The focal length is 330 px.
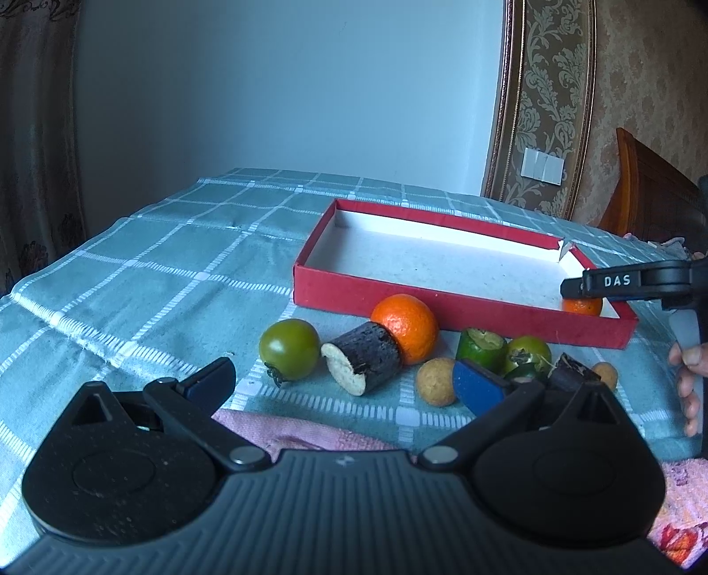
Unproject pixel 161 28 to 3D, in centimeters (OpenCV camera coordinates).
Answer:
(-50.3, -69.8, 60.0)

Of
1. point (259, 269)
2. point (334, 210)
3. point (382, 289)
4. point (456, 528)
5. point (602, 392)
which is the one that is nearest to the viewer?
point (456, 528)

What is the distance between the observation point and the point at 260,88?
0.74m

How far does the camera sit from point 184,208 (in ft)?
1.42

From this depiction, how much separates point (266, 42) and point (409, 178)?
0.56 meters

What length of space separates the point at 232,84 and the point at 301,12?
27.3 cm

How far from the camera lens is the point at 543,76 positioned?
27.79 inches

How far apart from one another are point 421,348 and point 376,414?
4.6 cm

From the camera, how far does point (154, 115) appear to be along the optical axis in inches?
28.42

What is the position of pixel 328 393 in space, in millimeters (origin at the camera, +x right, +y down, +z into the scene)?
(-9, 64, 179)

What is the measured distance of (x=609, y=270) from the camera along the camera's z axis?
187 mm

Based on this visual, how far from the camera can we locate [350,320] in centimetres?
24.1

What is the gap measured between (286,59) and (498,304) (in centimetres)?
82.0

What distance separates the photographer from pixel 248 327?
0.22 meters

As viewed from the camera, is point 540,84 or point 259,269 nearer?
point 259,269

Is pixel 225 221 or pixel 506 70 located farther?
pixel 506 70

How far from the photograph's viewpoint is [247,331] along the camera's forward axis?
21.9 centimetres

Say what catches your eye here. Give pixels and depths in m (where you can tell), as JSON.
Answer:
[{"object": "box", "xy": [367, 297], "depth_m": 0.231}, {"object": "green tomato", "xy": [290, 350], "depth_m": 0.172}, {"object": "tan round fruit", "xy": [436, 381], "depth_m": 0.168}, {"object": "pink cloth", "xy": [310, 431], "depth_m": 0.140}, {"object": "dark cut stick", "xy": [363, 363], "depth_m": 0.165}, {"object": "wooden headboard", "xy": [651, 204]}]
